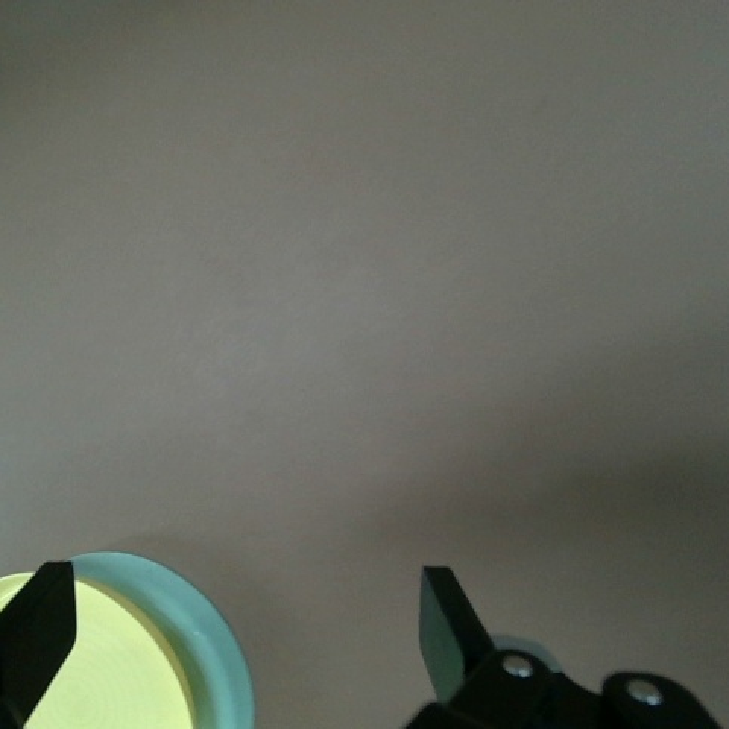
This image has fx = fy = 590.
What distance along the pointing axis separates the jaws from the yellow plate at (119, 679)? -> Along the gripper's pointing direction, the yellow plate at (119, 679) lies ahead of the fingertips by 5.7 inches.
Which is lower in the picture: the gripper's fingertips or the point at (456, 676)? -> In the picture, the point at (456, 676) appears lower than the gripper's fingertips.
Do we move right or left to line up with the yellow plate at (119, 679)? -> Relative to my fingers, the yellow plate at (119, 679) is on my left.
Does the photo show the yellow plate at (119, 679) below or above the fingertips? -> In the photo, the yellow plate at (119, 679) is below the fingertips.
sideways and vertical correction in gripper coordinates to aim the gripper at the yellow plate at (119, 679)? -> In the gripper's frame, pointing the fingers straight at the yellow plate at (119, 679) calls for a shift of 3.3 inches left and 5.1 inches down.
